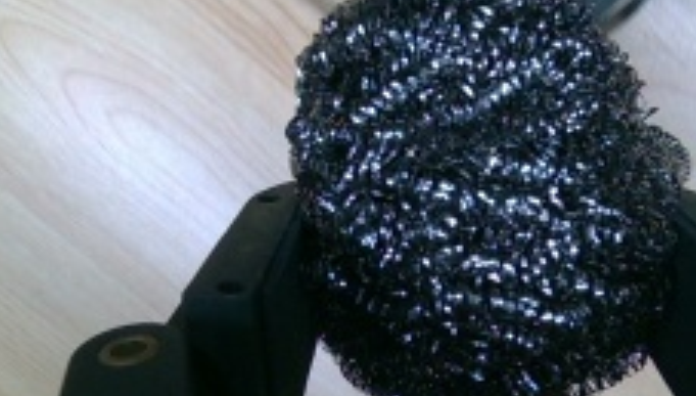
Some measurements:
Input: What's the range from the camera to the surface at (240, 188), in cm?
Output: Approx. 23.8 cm
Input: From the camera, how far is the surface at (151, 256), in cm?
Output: Approx. 24.4 cm
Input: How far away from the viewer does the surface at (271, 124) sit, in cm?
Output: Approx. 23.4 cm
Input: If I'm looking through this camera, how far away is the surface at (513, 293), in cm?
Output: Approx. 6.8 cm
